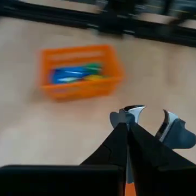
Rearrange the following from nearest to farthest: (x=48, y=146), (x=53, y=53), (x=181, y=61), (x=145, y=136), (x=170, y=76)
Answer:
(x=145, y=136), (x=48, y=146), (x=53, y=53), (x=170, y=76), (x=181, y=61)

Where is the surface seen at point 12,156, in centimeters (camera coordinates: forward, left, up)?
(28.9, 13.6, -9.4)

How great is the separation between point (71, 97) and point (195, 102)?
262 millimetres

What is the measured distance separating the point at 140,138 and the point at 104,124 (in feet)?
0.820

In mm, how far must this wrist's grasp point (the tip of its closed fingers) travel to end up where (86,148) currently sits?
204

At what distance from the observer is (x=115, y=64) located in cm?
35.3

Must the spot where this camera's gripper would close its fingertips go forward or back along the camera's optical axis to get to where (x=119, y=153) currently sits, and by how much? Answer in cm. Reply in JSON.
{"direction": "back", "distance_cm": 4.2}

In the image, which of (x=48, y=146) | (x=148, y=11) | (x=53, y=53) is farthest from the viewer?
(x=148, y=11)

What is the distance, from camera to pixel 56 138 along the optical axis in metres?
0.309

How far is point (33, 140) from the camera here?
1.009 ft

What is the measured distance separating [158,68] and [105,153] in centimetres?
40.7

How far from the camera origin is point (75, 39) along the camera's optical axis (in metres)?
0.506

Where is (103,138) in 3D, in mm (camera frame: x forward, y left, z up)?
(309, -10, -72)

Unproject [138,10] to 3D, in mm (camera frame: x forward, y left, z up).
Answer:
(512, -118, 257)

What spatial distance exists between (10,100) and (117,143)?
0.341m

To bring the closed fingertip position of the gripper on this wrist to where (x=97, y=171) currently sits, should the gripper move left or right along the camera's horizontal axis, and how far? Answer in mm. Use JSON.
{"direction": "left", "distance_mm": 18}

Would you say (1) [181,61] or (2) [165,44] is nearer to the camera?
(1) [181,61]

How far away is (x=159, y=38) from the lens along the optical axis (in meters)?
0.508

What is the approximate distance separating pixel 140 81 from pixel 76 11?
351 millimetres

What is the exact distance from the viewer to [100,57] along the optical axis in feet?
1.342

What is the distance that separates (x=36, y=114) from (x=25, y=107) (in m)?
0.029

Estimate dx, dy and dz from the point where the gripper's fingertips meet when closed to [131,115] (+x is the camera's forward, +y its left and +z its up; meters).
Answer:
(0.020, -0.007, 0.008)

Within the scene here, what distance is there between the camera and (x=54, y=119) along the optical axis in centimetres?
33.5

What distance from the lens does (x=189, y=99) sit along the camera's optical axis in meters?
0.368

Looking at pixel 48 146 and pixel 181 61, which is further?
pixel 181 61

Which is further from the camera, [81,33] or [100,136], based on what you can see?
[81,33]

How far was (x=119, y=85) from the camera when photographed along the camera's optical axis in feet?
1.293
